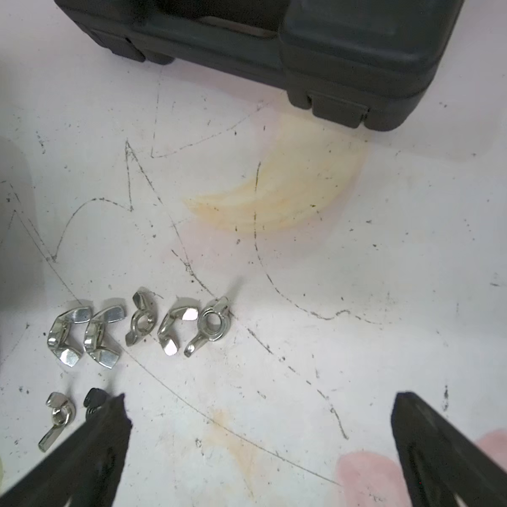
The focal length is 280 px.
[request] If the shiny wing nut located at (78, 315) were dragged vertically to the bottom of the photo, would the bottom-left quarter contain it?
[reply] yes
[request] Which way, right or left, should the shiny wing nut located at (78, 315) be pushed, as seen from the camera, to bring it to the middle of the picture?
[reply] right
